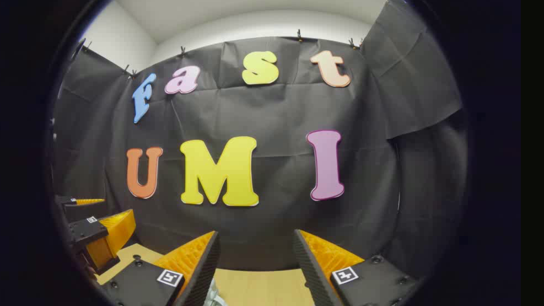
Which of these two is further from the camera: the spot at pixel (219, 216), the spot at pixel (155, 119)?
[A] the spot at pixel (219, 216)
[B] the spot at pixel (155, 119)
B
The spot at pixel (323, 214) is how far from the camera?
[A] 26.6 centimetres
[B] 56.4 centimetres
B
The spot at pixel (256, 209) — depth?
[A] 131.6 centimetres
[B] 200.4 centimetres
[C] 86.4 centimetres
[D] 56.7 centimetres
D
